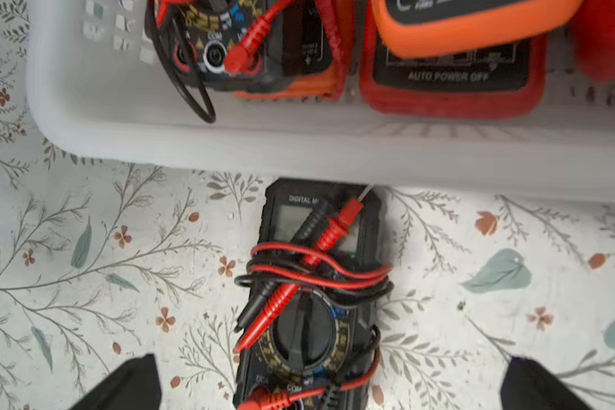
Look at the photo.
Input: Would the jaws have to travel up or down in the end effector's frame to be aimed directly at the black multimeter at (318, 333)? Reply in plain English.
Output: In the gripper frame, pointing straight at the black multimeter at (318, 333) requires the gripper to move down.
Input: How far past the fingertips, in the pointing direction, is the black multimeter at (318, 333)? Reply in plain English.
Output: The along-axis distance from the fingertips to the black multimeter at (318, 333) works out to 2.8 in.
